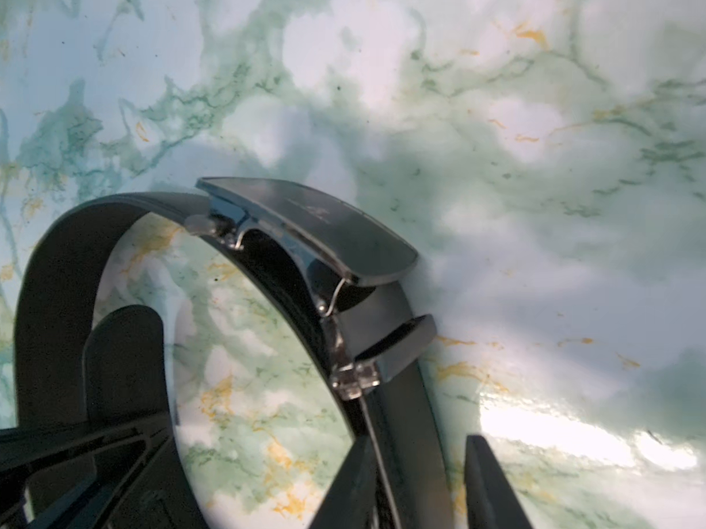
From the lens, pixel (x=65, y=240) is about 215mm away.
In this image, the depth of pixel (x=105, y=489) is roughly 201mm.
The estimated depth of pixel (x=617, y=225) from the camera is 99mm.
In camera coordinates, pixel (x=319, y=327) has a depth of 124mm.
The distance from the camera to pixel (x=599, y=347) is 107mm.
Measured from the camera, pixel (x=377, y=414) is 112mm away.
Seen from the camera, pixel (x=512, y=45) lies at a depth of 107mm.
